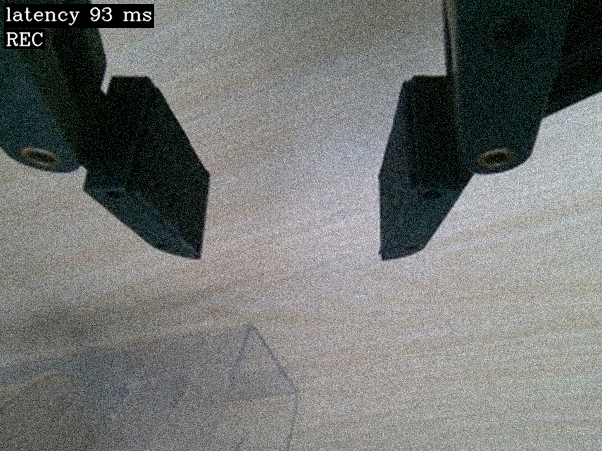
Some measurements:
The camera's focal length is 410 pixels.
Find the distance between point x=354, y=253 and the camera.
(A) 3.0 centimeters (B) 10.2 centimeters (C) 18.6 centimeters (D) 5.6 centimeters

C

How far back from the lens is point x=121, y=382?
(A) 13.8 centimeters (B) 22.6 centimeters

B

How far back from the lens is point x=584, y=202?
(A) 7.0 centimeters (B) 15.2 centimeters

B

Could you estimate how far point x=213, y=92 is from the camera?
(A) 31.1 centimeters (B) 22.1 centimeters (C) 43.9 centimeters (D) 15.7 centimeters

D

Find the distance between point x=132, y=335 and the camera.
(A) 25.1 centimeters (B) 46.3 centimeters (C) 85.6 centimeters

A

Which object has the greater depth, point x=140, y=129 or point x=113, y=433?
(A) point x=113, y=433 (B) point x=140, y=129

A

